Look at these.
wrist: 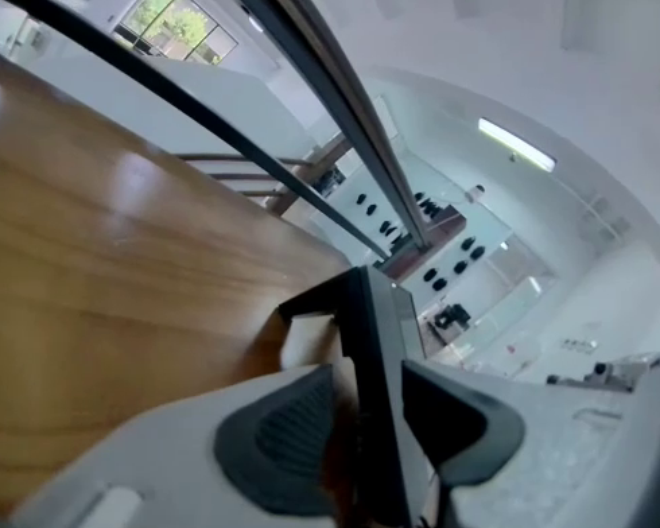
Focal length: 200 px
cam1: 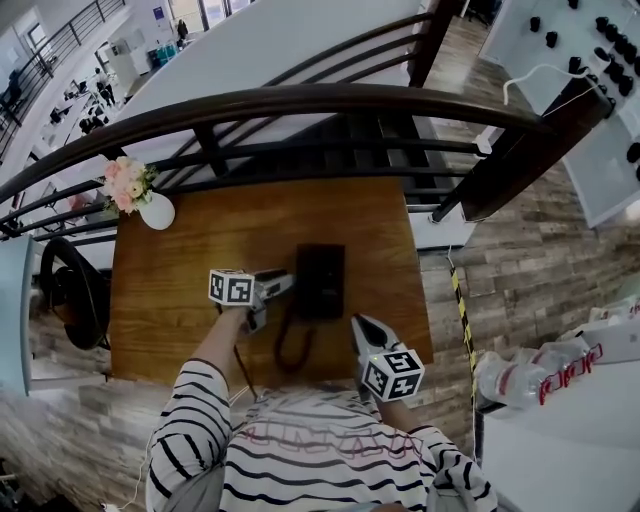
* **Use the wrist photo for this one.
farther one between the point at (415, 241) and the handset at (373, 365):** point at (415, 241)
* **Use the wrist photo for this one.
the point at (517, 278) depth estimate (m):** 2.65
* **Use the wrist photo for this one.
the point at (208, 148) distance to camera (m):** 1.40
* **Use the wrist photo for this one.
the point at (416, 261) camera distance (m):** 1.21
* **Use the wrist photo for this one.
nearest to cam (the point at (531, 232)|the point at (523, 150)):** point at (523, 150)
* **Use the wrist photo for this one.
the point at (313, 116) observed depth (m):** 2.71
